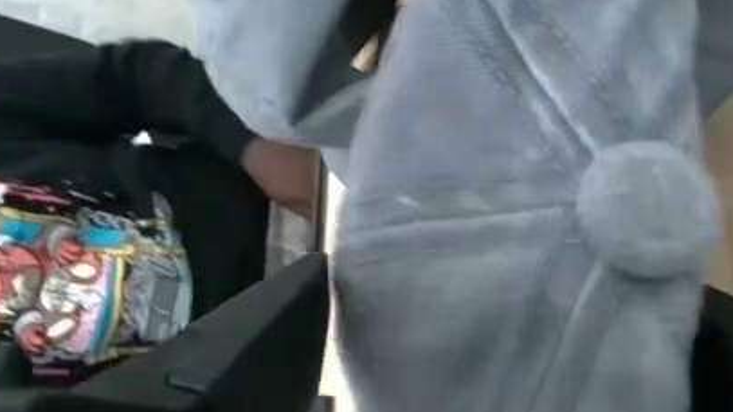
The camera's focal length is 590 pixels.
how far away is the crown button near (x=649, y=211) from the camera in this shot 7.5cm
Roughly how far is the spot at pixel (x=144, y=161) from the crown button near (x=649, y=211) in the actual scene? 64.5cm
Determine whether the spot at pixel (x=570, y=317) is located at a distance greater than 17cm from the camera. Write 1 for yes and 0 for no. 0
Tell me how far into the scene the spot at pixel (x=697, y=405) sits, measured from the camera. 7.6cm
